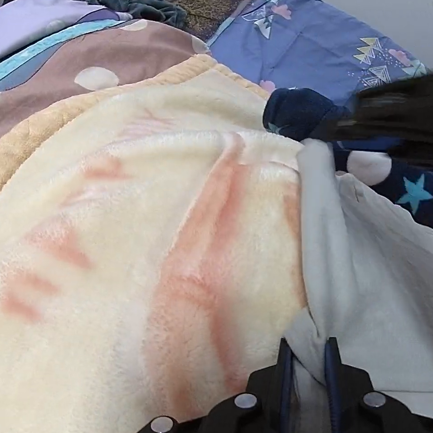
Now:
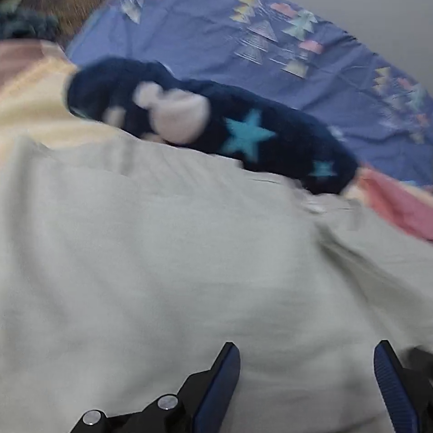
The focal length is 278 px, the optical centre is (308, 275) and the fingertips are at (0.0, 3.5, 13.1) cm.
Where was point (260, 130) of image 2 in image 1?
[424, 192]
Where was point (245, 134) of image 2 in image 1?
[413, 192]
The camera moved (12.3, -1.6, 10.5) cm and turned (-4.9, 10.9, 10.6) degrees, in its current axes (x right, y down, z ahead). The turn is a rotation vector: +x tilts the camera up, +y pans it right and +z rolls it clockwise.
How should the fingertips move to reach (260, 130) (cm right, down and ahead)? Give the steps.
Same point in image 1: (424, 192)
Lens distortion: too large to triangulate
Depth by eye ≈ 27.1 cm
Right of the camera ≈ -5.2 cm
Down from the camera ≈ -15.8 cm
From the fingertips = (right, down, depth) − fingertips = (-5.2, -15.8, 27.1) − (0.0, 3.5, 13.1) = (-5.2, -19.3, 14.0) cm
Would closing now pinch that exact spot? no
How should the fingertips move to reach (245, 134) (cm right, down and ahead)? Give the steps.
Same point in image 1: (413, 192)
Lens distortion: too large to triangulate
Depth by eye ≈ 26.8 cm
Right of the camera ≈ -6.8 cm
Down from the camera ≈ -15.2 cm
From the fingertips = (right, down, depth) − fingertips = (-6.8, -15.2, 26.8) − (0.0, 3.5, 13.1) = (-6.8, -18.7, 13.7) cm
Would closing now pinch that exact spot? no
